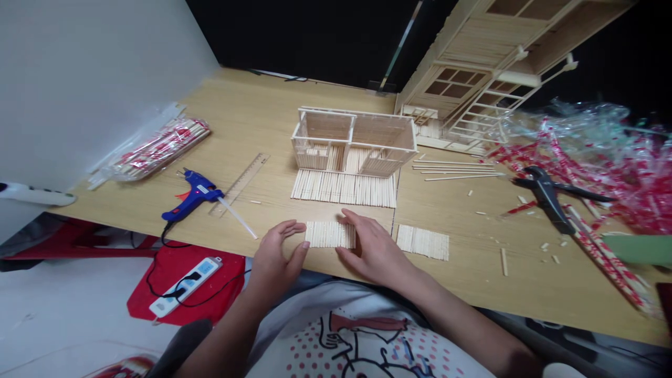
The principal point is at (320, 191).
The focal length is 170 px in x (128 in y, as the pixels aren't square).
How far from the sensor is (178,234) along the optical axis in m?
0.31

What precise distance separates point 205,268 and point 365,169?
0.58m

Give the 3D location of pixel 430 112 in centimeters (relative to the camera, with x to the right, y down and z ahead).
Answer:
(25.7, -24.5, 38.9)

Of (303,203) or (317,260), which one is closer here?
(317,260)

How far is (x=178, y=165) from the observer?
366 mm

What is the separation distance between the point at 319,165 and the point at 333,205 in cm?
11.7

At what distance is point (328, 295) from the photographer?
326 millimetres

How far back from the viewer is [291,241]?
11.87 inches

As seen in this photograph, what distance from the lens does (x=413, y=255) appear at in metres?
0.30

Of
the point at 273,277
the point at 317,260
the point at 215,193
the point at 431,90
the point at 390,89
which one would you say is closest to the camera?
the point at 273,277

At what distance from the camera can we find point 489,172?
38.9cm

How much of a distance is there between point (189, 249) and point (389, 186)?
0.67 m

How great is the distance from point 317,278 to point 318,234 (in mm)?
212

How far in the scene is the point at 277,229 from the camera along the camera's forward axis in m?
0.25

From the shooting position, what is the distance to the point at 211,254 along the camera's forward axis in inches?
21.42

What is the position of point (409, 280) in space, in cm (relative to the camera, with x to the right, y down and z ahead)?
(11.8, 15.7, 22.1)

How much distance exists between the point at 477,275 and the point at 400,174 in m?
0.28

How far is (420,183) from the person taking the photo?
1.195ft

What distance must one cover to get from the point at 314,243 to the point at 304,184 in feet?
0.50

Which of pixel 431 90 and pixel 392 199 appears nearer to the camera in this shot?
pixel 392 199

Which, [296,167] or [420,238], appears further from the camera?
[296,167]

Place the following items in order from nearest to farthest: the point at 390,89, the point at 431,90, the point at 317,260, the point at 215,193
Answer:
the point at 317,260 → the point at 215,193 → the point at 431,90 → the point at 390,89

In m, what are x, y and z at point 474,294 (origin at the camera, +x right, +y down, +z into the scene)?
(0.258, 0.229, 0.278)
